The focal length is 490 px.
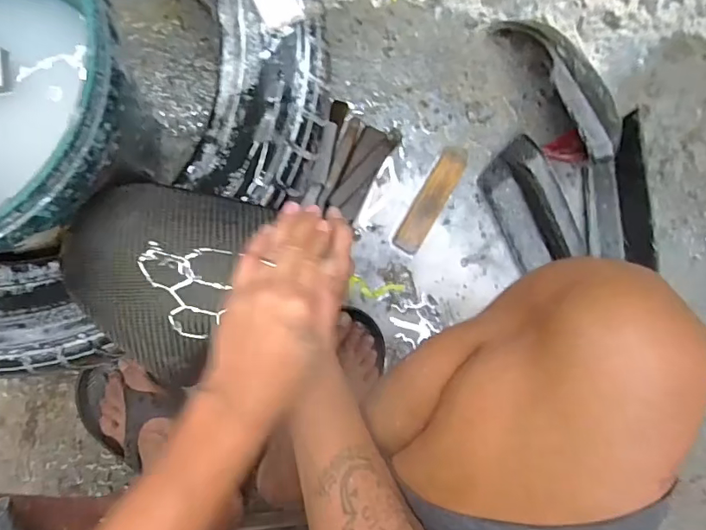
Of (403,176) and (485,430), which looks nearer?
(485,430)

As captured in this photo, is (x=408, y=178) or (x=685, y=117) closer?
(x=408, y=178)

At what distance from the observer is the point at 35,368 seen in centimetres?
41.4

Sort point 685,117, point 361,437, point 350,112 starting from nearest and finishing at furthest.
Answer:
point 361,437 → point 350,112 → point 685,117

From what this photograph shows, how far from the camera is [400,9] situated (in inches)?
28.19

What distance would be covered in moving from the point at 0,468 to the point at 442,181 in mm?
708

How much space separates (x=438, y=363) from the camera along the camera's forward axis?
1.122 feet

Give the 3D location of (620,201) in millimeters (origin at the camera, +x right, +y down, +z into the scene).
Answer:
(384, -92, 726)

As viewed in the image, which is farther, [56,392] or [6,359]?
[56,392]

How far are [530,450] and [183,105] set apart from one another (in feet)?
1.948

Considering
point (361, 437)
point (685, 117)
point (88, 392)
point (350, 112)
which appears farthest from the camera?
point (685, 117)

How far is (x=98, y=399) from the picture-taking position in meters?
0.604

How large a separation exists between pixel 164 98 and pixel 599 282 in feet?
1.926

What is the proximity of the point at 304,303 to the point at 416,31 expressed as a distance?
53.4 cm

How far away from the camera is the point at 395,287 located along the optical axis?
0.696 metres

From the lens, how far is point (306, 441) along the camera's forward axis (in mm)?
374

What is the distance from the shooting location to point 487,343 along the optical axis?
317 millimetres

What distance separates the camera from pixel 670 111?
802 millimetres

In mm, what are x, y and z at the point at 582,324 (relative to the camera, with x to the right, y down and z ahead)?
(121, 32, 267)

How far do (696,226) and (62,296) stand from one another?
873 mm

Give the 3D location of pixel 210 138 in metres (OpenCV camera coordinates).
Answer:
(-0.135, -0.119, 0.455)

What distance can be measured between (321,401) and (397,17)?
0.581 m

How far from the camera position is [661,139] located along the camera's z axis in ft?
2.567
